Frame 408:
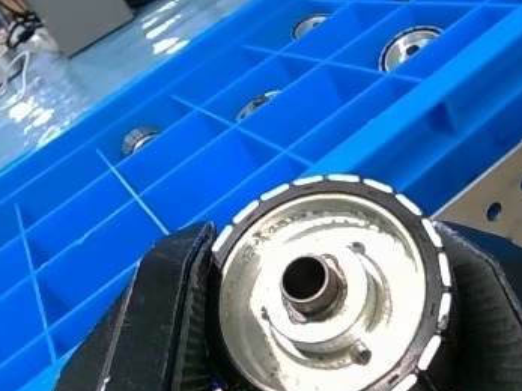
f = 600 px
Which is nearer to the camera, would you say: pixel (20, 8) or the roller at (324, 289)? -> The roller at (324, 289)
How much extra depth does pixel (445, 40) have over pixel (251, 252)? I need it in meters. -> 0.160 meters
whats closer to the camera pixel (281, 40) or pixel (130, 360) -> Pixel (130, 360)
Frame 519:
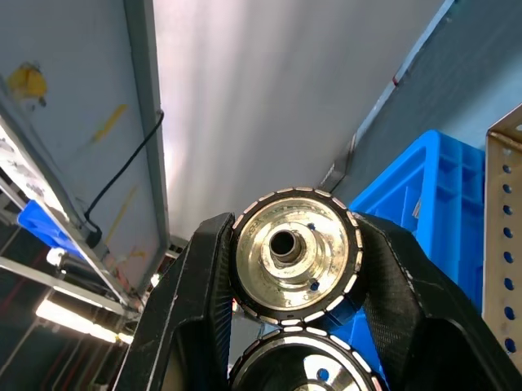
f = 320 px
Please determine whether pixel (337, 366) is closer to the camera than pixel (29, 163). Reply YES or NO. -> YES
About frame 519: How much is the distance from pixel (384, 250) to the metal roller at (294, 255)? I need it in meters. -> 0.022 meters
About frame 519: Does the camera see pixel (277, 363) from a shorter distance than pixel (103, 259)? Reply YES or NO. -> YES
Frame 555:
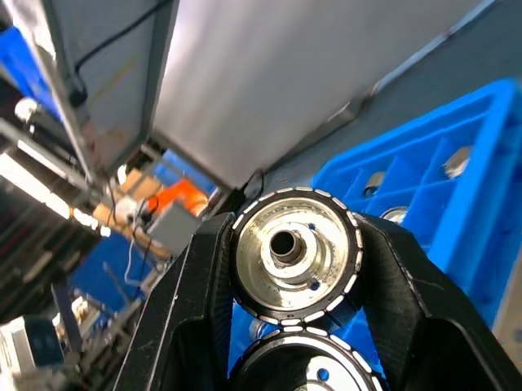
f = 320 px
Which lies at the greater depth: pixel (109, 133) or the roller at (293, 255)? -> Pixel (109, 133)
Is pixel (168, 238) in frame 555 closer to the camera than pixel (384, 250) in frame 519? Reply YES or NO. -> NO
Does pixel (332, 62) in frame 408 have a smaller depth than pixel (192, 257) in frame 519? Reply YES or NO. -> NO
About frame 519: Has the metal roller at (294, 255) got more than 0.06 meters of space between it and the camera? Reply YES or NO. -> YES
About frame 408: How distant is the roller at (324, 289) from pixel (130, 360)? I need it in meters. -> 0.026 meters
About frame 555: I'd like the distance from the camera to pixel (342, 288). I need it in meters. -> 0.078 meters
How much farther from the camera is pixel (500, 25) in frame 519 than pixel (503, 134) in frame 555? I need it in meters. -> 0.123 meters
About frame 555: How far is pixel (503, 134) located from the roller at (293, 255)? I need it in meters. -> 0.180 meters
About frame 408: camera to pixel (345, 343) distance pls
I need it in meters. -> 0.078 meters
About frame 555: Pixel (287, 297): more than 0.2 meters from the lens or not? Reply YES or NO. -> NO
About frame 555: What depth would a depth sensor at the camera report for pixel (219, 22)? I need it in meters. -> 0.698 meters
